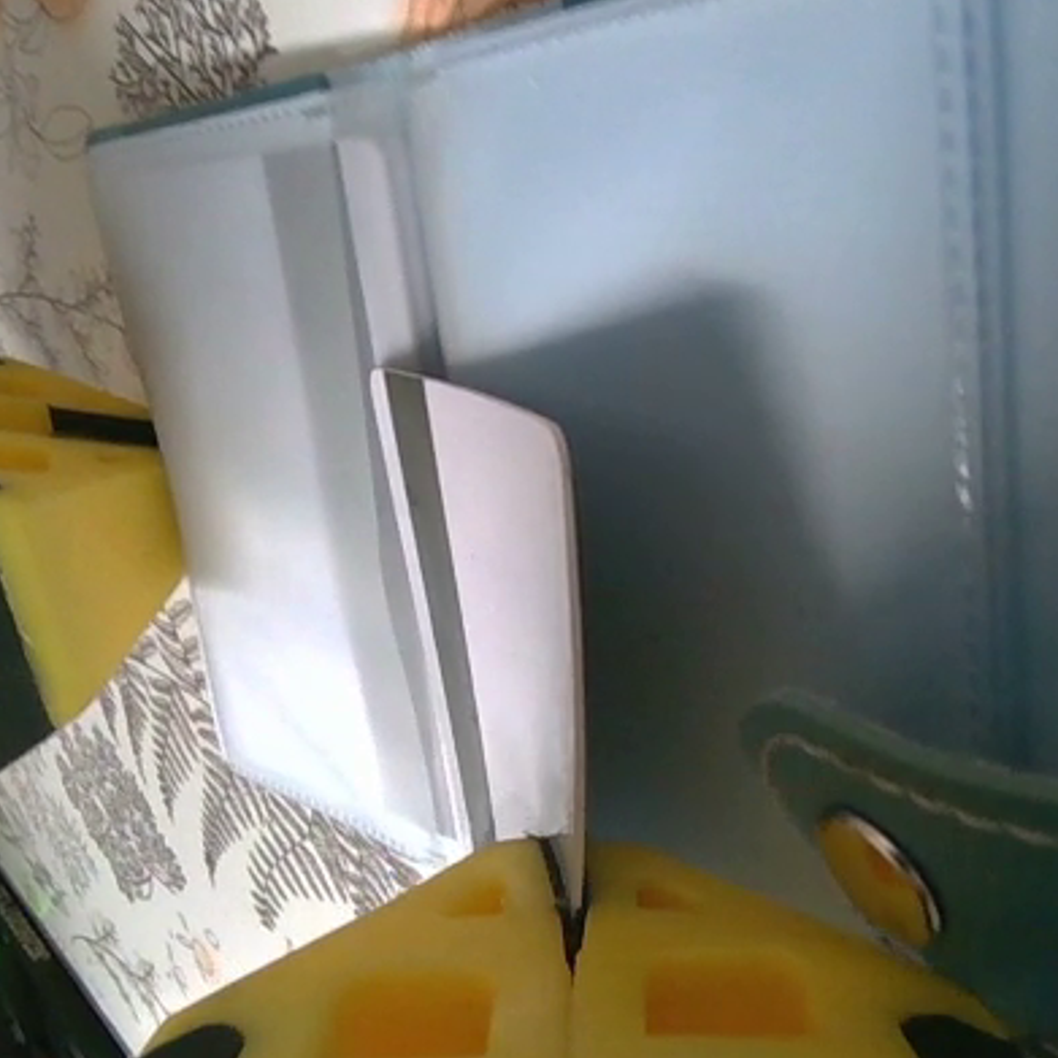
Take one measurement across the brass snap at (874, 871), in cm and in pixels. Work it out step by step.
True size ≈ 1.1 cm
Opposite edges: (832, 812), (928, 947)
Size in pixels = sqrt((928 - 832)^2 + (947 - 812)^2) = 166 px
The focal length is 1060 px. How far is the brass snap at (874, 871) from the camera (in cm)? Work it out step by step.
Distance from the camera = focal length * true size / size in pixels = 1060 * 1.1 / 166 = 7.0 cm
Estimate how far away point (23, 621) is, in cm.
13.4
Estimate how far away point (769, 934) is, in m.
0.072
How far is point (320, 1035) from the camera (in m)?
0.064
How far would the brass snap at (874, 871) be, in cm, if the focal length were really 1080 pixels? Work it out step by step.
Distance from the camera = focal length * true size / size in pixels = 1080 * 1.1 / 166 = 7.2 cm
